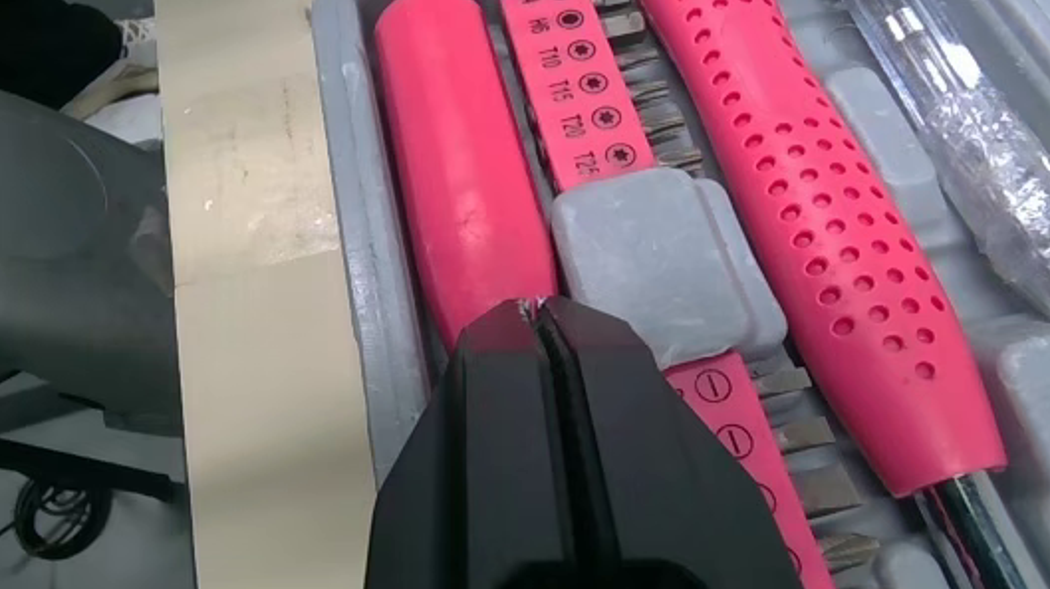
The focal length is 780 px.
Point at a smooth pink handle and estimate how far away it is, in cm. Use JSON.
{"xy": [876, 328], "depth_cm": 10.7}
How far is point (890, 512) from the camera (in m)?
0.107
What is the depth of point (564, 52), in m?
0.140
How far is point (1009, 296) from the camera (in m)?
0.119
